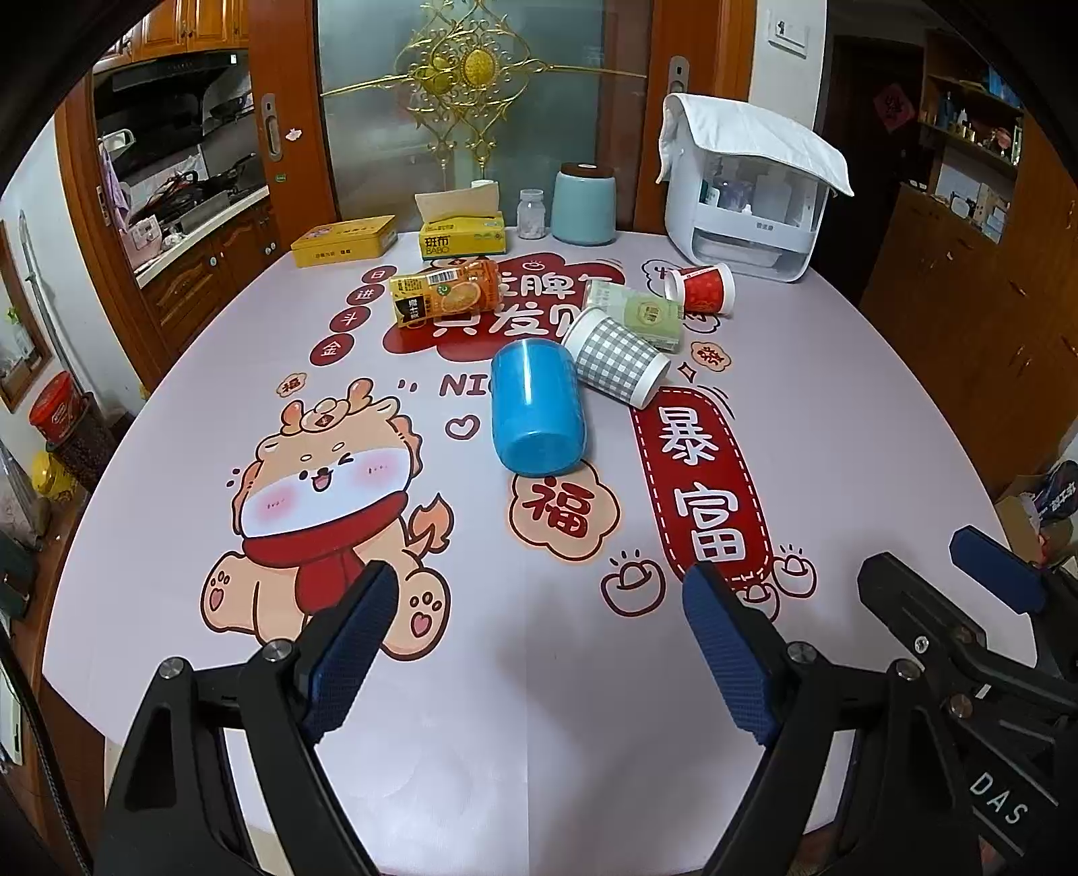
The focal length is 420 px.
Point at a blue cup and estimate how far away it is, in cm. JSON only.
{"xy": [537, 418], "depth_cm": 29.1}
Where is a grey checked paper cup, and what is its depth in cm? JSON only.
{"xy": [615, 363], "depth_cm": 34.2}
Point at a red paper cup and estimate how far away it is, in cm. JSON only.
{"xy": [701, 290], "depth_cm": 46.1}
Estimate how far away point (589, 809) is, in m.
0.171
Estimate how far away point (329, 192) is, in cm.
62.6
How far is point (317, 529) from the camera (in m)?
0.286
